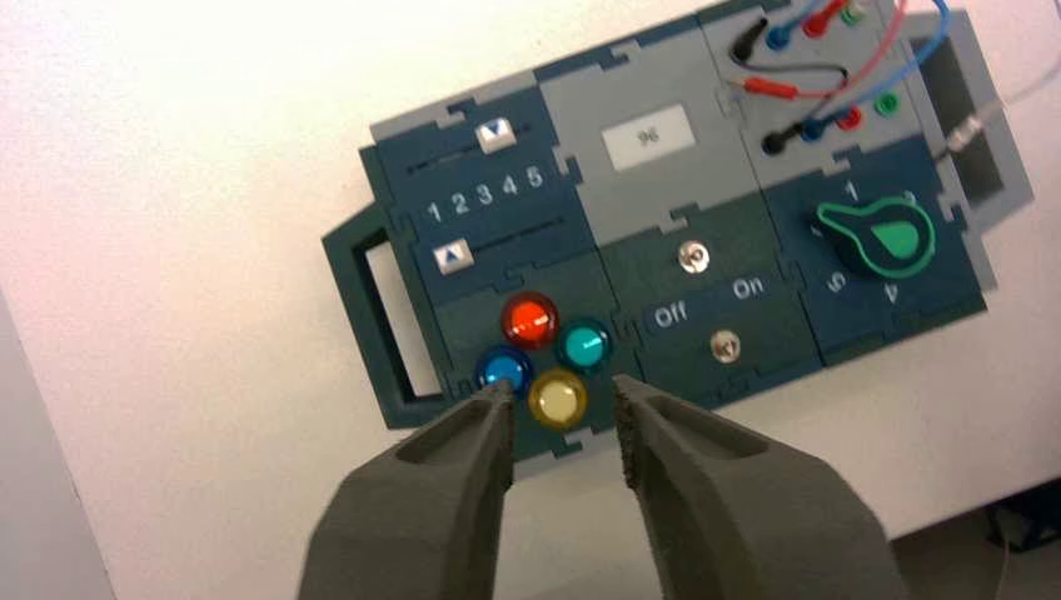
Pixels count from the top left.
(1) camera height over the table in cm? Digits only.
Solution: 40
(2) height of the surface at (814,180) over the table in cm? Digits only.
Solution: 9
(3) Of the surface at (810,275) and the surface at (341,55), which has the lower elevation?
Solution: surface at (341,55)
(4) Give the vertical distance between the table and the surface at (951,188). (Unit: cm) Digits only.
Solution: 9
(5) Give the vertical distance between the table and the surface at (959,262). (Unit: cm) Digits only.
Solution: 9
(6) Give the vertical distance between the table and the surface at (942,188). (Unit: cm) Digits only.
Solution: 9
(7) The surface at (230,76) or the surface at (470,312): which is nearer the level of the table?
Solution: surface at (230,76)
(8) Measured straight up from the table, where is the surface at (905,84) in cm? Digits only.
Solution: 9
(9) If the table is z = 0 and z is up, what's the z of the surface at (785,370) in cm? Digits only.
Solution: 9
